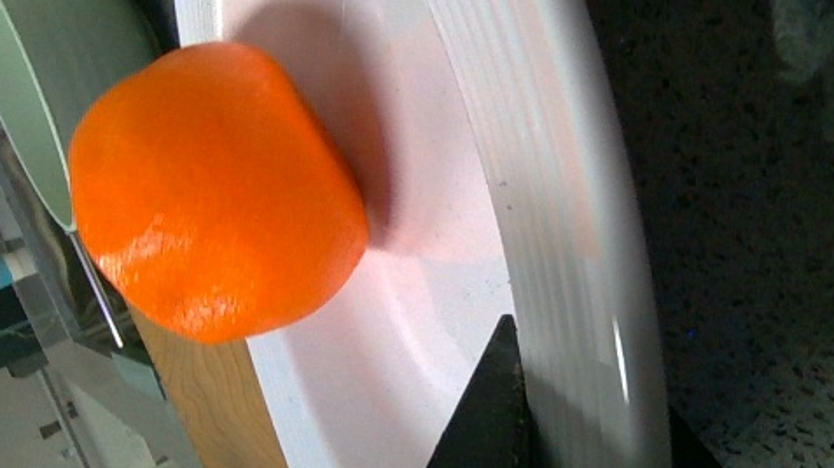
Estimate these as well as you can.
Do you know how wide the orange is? 5.4 centimeters
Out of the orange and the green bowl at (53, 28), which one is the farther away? the green bowl
